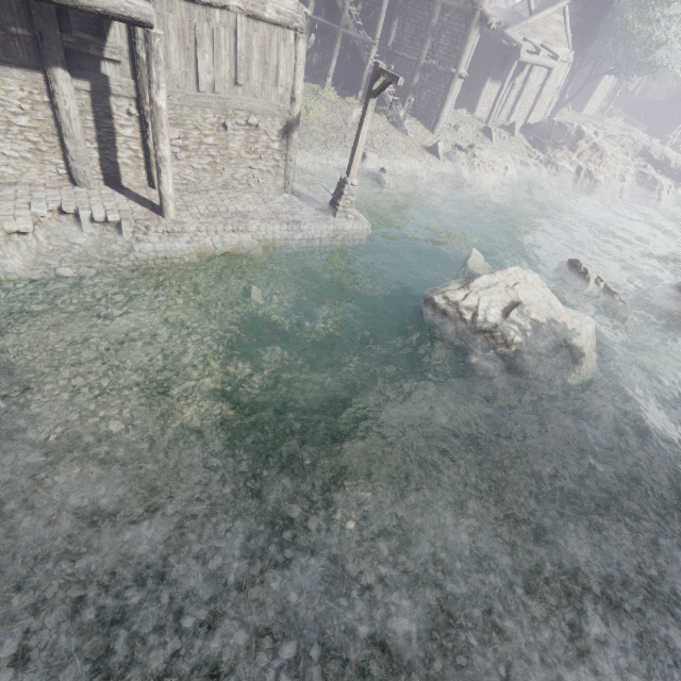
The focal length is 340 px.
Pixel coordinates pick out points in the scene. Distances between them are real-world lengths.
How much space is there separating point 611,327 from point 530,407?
298 inches

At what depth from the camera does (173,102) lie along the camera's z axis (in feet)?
34.6

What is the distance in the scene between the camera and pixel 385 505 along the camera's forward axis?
698 cm

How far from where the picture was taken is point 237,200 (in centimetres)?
1279

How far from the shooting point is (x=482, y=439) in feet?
28.7

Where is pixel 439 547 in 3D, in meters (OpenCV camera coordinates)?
(1.92, 4.00, 6.59)

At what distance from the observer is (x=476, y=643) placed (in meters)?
5.53

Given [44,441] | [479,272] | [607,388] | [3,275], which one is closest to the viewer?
[44,441]

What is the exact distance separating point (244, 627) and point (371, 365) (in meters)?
6.35

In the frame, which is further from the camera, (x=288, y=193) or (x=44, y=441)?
(x=288, y=193)

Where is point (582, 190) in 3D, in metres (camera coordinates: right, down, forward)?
(19.68, -12.16, 27.69)

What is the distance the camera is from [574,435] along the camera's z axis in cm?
959

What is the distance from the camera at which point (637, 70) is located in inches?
1264

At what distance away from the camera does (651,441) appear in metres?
10.1

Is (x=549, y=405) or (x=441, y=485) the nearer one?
(x=441, y=485)

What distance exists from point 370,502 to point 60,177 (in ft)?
42.1

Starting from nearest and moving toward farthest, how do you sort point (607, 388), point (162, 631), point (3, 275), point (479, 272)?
point (162, 631), point (3, 275), point (607, 388), point (479, 272)

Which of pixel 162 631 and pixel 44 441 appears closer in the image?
pixel 162 631

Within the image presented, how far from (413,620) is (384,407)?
172 inches

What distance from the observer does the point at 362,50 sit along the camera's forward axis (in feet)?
69.7

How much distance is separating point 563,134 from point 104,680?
37.9 m

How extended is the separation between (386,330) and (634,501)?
757cm

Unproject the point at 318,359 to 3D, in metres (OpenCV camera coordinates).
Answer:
(-0.62, 0.53, 9.61)
